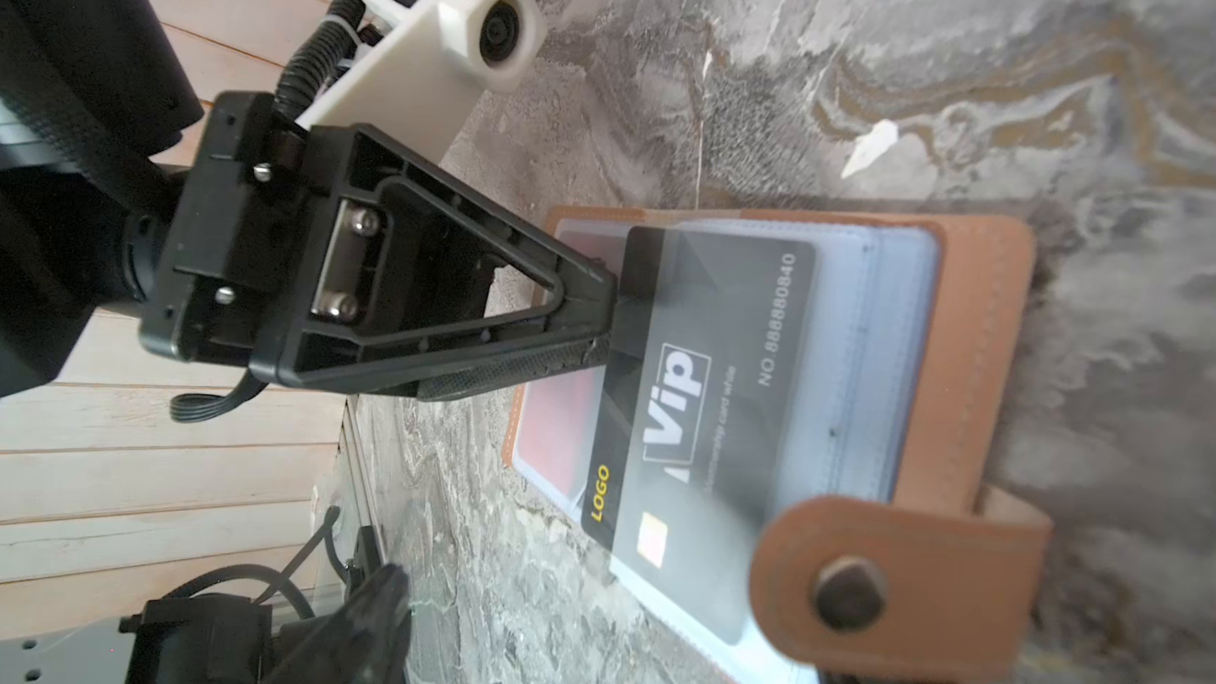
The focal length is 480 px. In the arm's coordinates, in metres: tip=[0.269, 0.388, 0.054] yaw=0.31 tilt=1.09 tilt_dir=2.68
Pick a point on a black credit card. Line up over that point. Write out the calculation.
Black credit card: at (702, 378)
Spot straight below the gripper: (714, 567)
Gap right in the image: about 0.000 m
Gap up in the image: about 0.041 m
Image right, in the arm's axes = (cos(yaw), sin(yaw)) = (cos(0.31), sin(0.31)) = (0.952, 0.305)
Image up, in the arm's axes = (-sin(yaw), cos(yaw)) = (-0.305, 0.952)
Move = gap right * image right + gap up * image up = 0.000 * (0.952, 0.305) + 0.041 * (-0.305, 0.952) = (-0.013, 0.039) m
Goal = tip + move = (0.269, 0.388) + (-0.013, 0.039) = (0.256, 0.427) m
Distance to move = sqrt((-0.013)^2 + 0.039^2) = 0.041 m
Lined up to begin with (within 0.02 m)? 0.041 >= 0.02, so no
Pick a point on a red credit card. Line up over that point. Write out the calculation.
Red credit card: at (567, 416)
Spot straight below the gripper: (714, 567)
Gap right in the image: about -0.061 m
Gap up in the image: about 0.032 m
Image right, in the arm's axes = (cos(yaw), sin(yaw)) = (cos(0.31), sin(0.31)) = (0.952, 0.305)
Image up, in the arm's axes = (-sin(yaw), cos(yaw)) = (-0.305, 0.952)
Move = gap right * image right + gap up * image up = -0.061 * (0.952, 0.305) + 0.032 * (-0.305, 0.952) = (-0.068, 0.012) m
Goal = tip + move = (0.269, 0.388) + (-0.068, 0.012) = (0.201, 0.400) m
Distance to move = sqrt((-0.068)^2 + 0.012^2) = 0.069 m
Lined up to begin with (within 0.02 m)? 0.069 >= 0.02, so no
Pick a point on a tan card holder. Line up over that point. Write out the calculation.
Tan card holder: at (985, 354)
Spot straight below the gripper: (714, 567)
Gap right in the image: about 0.055 m
Gap up in the image: about 0.041 m
Image right, in the arm's axes = (cos(yaw), sin(yaw)) = (cos(0.31), sin(0.31)) = (0.952, 0.305)
Image up, in the arm's axes = (-sin(yaw), cos(yaw)) = (-0.305, 0.952)
Move = gap right * image right + gap up * image up = 0.055 * (0.952, 0.305) + 0.041 * (-0.305, 0.952) = (0.040, 0.056) m
Goal = tip + move = (0.269, 0.388) + (0.040, 0.056) = (0.309, 0.444) m
Distance to move = sqrt(0.040^2 + 0.056^2) = 0.069 m
Lined up to begin with (within 0.02 m)? 0.069 >= 0.02, so no
